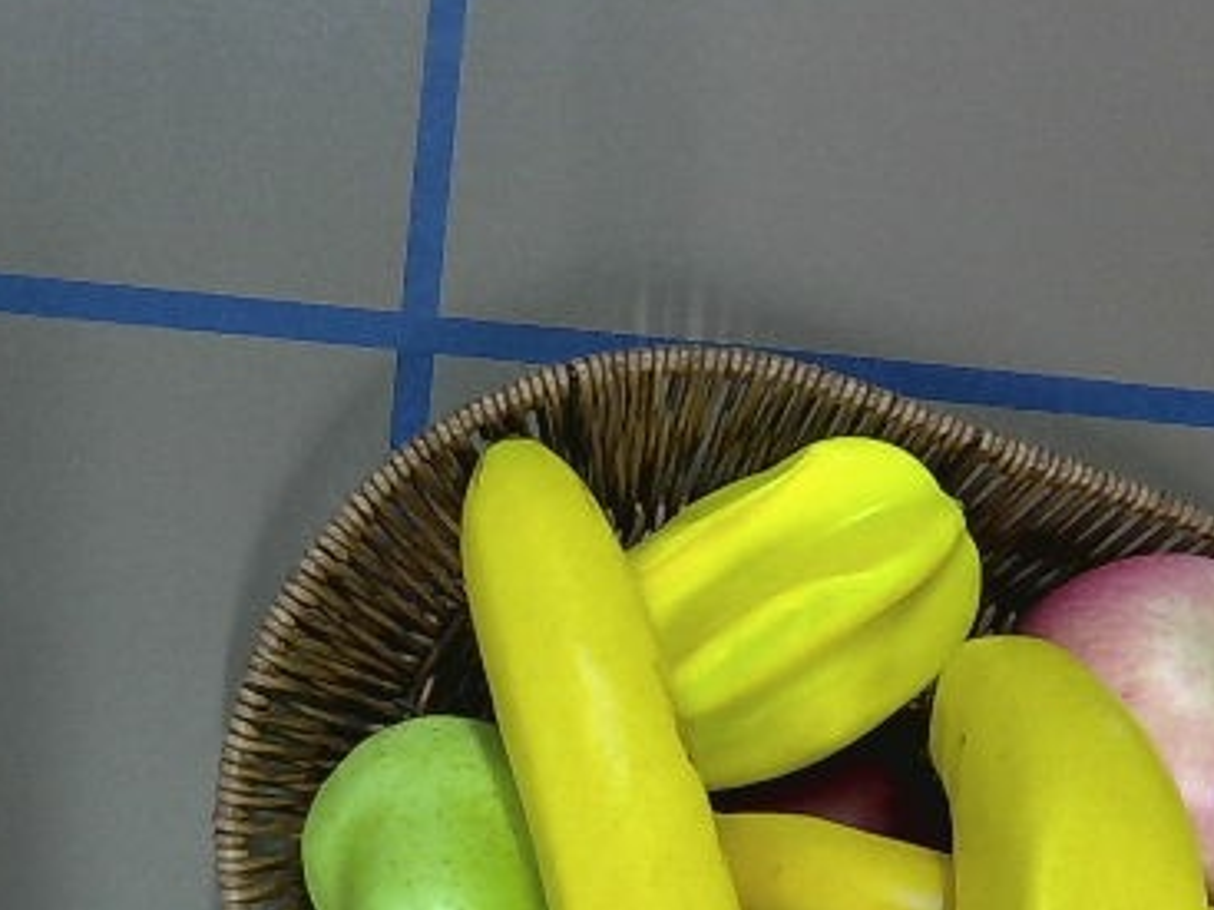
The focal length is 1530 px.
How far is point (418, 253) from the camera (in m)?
0.41
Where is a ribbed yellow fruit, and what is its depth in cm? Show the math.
Pixel: (808, 597)
Endpoints: (747, 477), (872, 725)
Size in pixels = √((872 − 747)² + (725 − 477)²) = 278 px
Real size ≈ 6.4 cm
Distance from the camera = focal length × real size ÷ size in pixels = 1530 × 6.4 ÷ 278 = 35.2 cm
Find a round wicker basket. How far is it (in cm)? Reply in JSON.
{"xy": [319, 713], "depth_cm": 37.9}
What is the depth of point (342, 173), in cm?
40.6
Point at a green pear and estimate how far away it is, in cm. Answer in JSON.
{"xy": [434, 875], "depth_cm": 31.3}
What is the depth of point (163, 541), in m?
0.40
